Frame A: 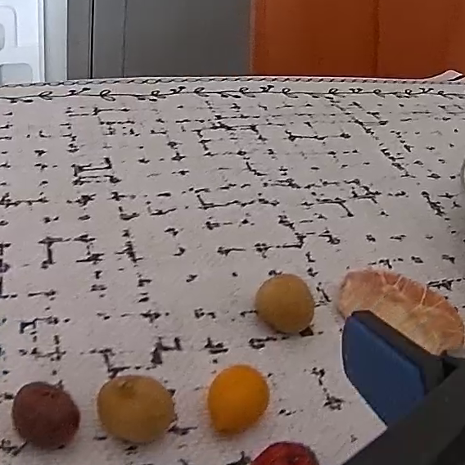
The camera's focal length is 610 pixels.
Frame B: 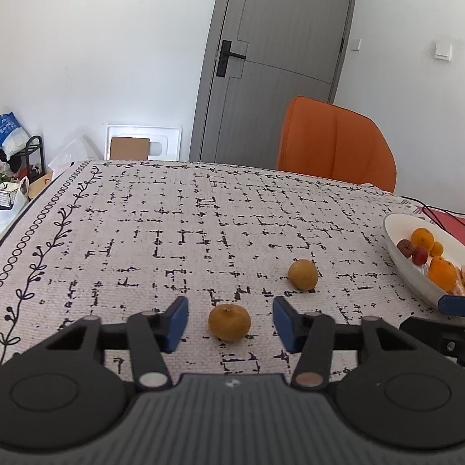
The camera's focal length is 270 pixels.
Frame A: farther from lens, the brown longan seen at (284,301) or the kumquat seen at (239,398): the brown longan
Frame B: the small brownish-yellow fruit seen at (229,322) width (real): 29 millimeters
